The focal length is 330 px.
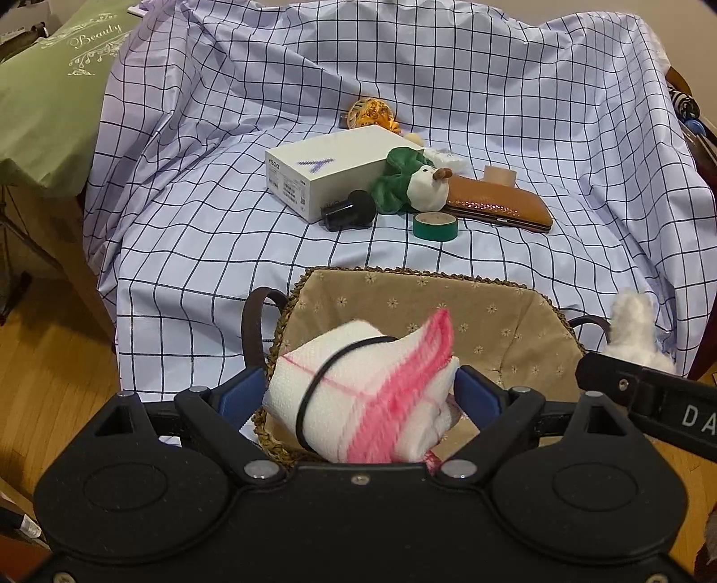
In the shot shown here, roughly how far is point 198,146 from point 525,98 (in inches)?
22.18

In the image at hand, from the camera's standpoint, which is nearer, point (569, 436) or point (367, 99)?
point (569, 436)

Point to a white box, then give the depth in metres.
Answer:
[327,171], 0.326 metres

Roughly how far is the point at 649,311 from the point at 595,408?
3.76 inches

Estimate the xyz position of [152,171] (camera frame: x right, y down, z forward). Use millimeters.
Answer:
(-276, -160, 356)

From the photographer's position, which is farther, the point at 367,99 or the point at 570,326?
the point at 367,99

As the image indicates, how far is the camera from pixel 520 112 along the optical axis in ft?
1.614

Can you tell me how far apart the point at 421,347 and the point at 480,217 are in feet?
0.993

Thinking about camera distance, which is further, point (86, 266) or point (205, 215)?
point (86, 266)

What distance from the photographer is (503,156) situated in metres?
0.524

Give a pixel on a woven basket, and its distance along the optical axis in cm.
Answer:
(493, 310), 30.2 cm

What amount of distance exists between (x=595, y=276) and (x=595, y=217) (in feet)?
0.425

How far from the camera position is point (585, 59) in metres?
0.397

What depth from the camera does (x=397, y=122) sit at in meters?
0.543

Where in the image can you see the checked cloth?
(448,67)

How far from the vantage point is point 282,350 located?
0.217 meters

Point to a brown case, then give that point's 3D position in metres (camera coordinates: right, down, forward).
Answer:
(498, 204), at (0.168, -0.110, 0.380)

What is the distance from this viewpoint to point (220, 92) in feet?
1.581

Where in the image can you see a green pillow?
(49, 99)

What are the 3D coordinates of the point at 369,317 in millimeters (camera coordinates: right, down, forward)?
(6, 22, 306)

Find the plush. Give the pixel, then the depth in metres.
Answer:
(632, 328), 0.124 metres

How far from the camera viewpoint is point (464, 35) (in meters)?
0.435

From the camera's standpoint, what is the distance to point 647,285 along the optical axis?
0.306 metres
